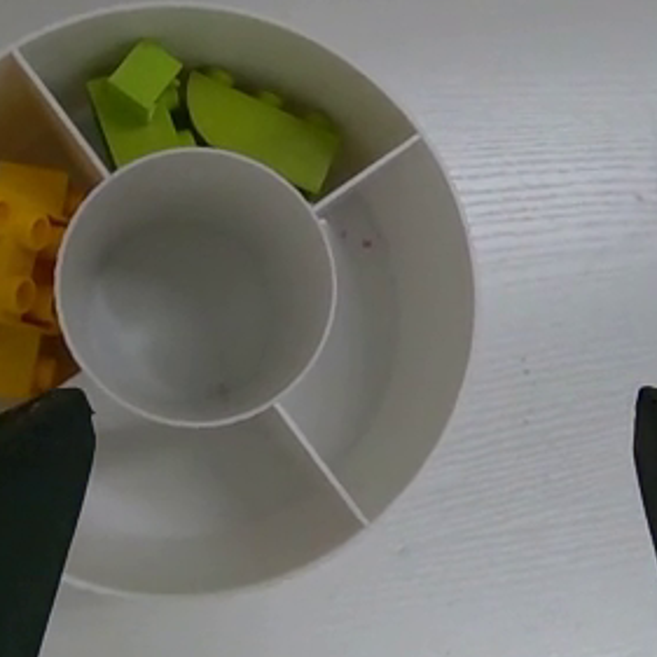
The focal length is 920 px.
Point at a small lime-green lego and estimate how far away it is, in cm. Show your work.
Position in the image: (249, 125)
Edge pixels: (188, 94), (331, 162)
Apparent size = √((331 - 188)² + (162 - 94)²) = 158 px
Actual size ≈ 4.5 cm
Distance from the camera = focal length · actual size / apparent size = 920 · 4.5 / 158 = 26.2 cm
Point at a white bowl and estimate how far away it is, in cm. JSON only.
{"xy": [211, 499], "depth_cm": 31.3}
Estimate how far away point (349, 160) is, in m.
0.274
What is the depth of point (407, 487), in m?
0.238
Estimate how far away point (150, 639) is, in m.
0.306
